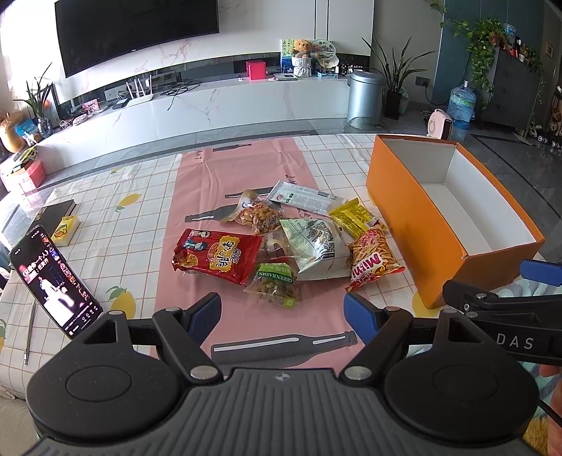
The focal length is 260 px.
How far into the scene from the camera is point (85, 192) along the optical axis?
21.77 inches

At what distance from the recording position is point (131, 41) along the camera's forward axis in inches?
48.51

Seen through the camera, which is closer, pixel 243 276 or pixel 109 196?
pixel 243 276

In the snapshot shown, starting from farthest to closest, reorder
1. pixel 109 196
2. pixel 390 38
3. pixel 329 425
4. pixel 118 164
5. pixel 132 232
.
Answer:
1. pixel 390 38
2. pixel 118 164
3. pixel 109 196
4. pixel 132 232
5. pixel 329 425

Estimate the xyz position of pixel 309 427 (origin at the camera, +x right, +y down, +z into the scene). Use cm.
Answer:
(0.6, 3.9, 4.2)

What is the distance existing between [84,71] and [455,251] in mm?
2422

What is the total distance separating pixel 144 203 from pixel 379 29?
7.540 feet

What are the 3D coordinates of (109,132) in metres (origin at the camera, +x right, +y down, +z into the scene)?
(-1.282, -0.766, 1.534)

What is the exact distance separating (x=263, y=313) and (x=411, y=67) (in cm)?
258.6

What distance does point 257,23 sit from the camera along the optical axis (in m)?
1.456

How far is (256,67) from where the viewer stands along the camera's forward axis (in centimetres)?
165.9

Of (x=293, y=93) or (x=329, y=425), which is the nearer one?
(x=329, y=425)

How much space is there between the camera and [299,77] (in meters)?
1.708

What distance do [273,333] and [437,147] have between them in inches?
19.64

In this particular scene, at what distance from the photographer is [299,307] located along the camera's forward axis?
34.3 cm

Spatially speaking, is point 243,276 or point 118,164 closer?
point 243,276

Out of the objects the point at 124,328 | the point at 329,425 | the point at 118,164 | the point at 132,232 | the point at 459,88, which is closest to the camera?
the point at 329,425

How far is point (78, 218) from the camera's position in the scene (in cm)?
47.3

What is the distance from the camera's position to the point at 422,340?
8.8 centimetres

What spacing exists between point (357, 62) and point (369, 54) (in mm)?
143

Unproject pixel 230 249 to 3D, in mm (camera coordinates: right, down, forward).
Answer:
(-71, 21, 359)

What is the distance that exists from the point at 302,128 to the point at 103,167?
1470mm

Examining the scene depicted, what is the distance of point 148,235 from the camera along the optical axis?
1.453ft
